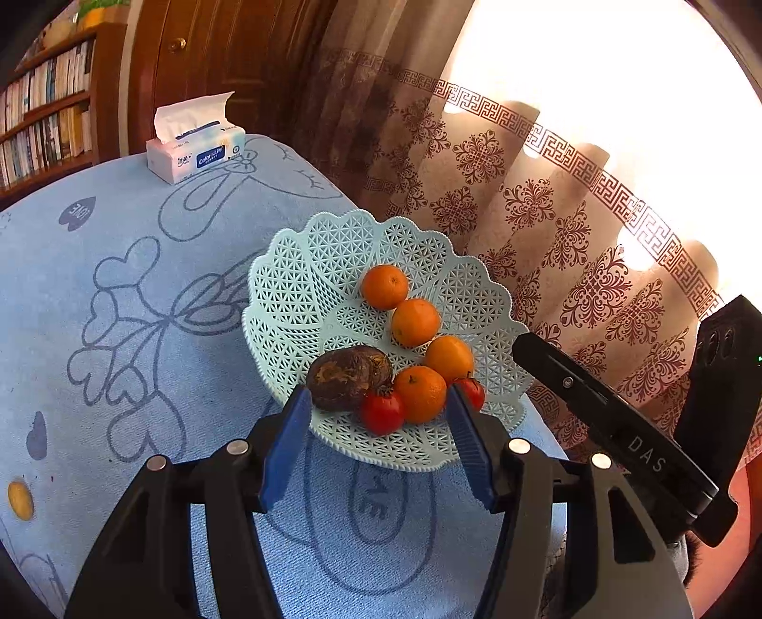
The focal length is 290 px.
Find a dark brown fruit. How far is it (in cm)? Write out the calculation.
Location: (339, 374)
Opposite edges: (306, 379), (371, 379)
Apparent span = 371 - 306 = 65 px
Actual span ≈ 3.8 cm
Depth = focal length * actual span / apparent span = 290 * 3.8 / 65 = 17.0 cm
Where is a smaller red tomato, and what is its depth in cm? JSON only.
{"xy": [475, 387], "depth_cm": 18.6}
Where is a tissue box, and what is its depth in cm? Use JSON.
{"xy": [178, 157], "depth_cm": 26.1}
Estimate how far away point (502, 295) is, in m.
0.247
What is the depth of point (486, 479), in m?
0.067
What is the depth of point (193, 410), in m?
0.155
